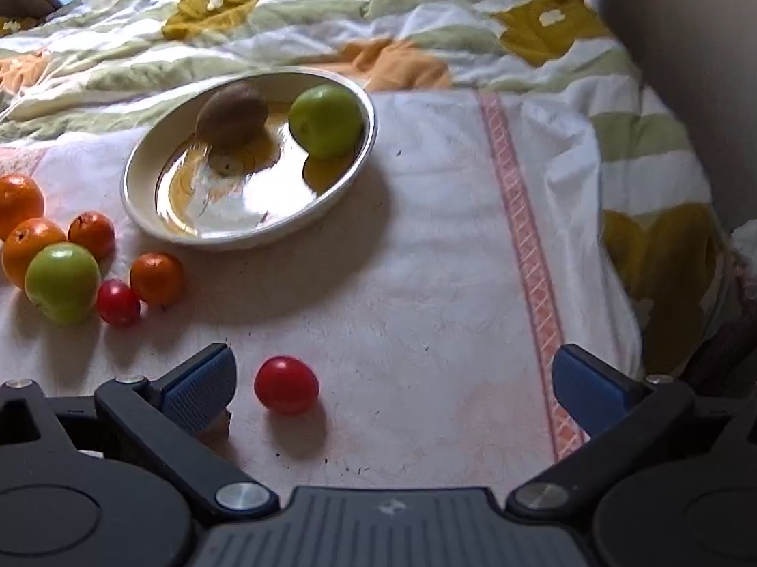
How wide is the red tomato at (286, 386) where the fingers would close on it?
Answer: Approximately 3.3 cm
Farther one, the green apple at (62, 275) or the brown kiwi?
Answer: The brown kiwi
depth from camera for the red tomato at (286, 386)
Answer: Approximately 24.6 cm
